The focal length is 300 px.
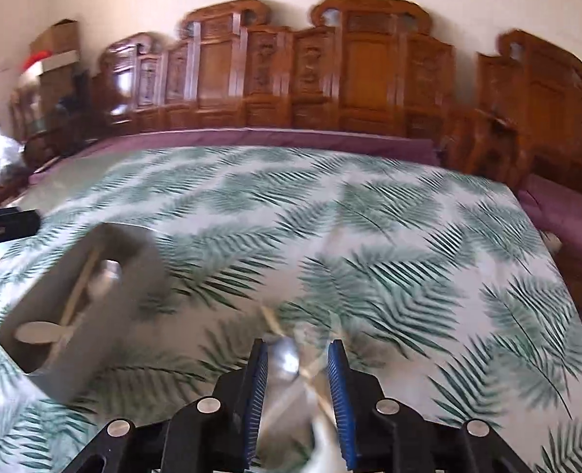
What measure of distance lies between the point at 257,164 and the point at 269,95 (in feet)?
2.687

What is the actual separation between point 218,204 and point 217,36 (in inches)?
48.30

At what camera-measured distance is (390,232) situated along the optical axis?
38.1 cm

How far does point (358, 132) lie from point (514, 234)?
0.910 m

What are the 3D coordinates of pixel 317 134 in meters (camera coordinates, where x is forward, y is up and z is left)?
(1.134, 0.406, -0.104)

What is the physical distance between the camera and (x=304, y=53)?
1128mm

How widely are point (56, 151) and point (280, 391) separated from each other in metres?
1.994

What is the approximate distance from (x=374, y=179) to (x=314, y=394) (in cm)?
40.5

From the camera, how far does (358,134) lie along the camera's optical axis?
1.149 m

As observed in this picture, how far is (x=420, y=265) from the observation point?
1.064 ft

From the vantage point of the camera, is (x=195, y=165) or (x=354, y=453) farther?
(x=195, y=165)

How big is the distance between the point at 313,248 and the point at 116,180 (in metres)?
0.518

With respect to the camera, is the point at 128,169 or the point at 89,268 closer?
the point at 89,268

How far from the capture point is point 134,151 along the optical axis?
2.557ft

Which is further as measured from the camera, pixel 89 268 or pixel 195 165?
pixel 195 165

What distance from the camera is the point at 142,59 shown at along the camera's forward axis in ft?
4.456

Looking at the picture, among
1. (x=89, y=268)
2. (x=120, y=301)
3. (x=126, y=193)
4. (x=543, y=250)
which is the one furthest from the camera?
(x=126, y=193)

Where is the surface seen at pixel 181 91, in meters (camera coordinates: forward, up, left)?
(1.364, 0.777, 0.567)

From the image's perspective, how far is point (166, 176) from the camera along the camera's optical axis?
57.8 cm

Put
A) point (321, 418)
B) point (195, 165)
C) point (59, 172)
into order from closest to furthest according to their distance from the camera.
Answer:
point (321, 418) → point (195, 165) → point (59, 172)

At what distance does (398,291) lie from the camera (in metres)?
0.292

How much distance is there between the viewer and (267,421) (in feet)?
0.612

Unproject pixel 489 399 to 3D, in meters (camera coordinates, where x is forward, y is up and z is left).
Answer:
(0.181, -0.130, -0.167)
